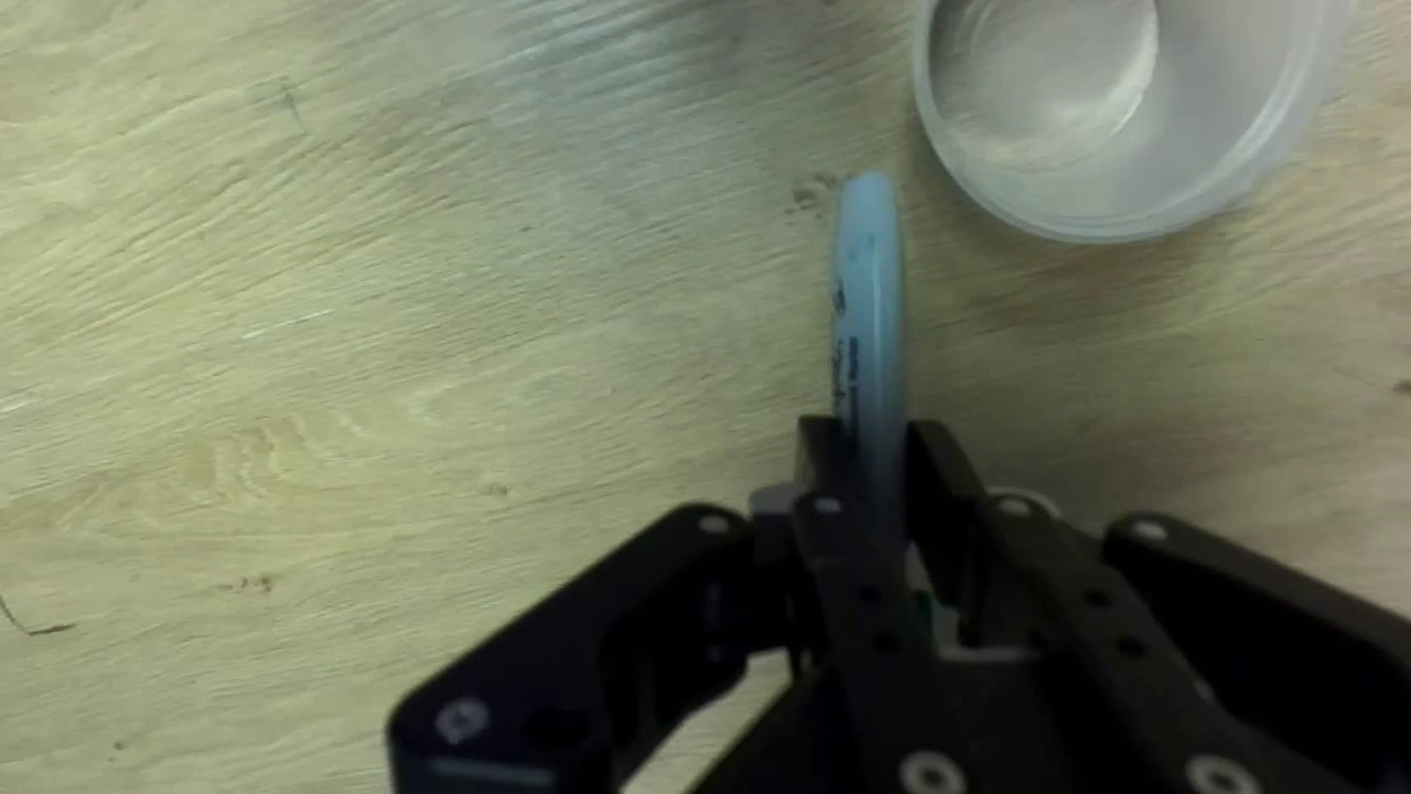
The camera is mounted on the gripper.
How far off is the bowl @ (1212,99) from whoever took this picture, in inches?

10.4 inches.

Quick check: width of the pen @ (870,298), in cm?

1.4 centimetres.

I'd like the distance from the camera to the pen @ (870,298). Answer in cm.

16.1 centimetres.

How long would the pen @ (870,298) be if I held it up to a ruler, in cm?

6.6 centimetres.

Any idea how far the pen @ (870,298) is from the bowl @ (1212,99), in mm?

184 millimetres.

